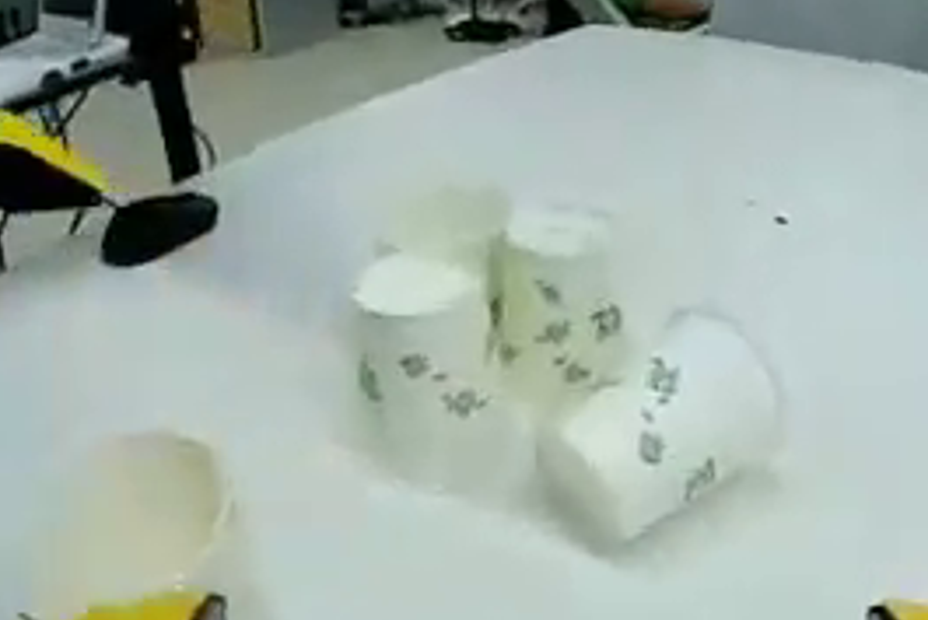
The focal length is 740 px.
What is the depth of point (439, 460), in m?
0.302
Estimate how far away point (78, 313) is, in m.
0.444
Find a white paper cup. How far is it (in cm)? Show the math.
Pixel: (446, 429)
Edge pixels: (401, 256), (461, 490)
Span in pixels = sqrt((461 - 401)**2 + (490 - 256)**2) = 242 px
Actual span ~ 10.4 cm
Depth = focal length * actual span / span in pixels = 740 * 10.4 / 242 = 31.8 cm
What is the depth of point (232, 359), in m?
0.395
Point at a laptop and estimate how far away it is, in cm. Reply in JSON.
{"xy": [71, 36], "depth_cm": 53.0}
